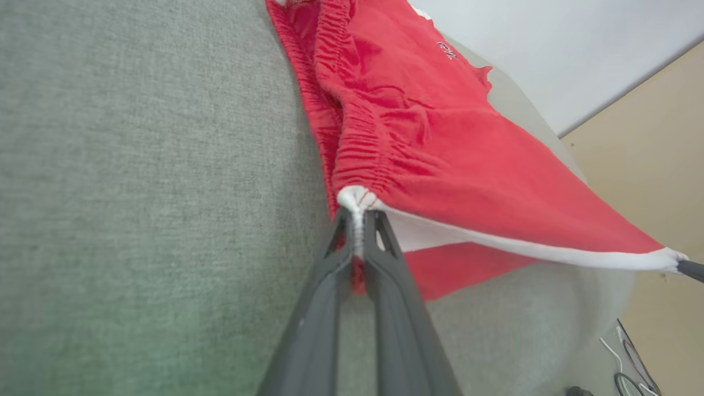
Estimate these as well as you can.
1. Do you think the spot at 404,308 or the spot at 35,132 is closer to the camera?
spot at 404,308
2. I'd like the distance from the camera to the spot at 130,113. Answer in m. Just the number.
0.119
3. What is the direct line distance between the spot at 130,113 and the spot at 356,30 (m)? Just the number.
0.162
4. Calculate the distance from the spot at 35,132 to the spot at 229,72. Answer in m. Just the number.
0.090
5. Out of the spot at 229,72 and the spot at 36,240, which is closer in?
spot at 36,240
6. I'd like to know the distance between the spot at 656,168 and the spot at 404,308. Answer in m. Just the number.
1.204
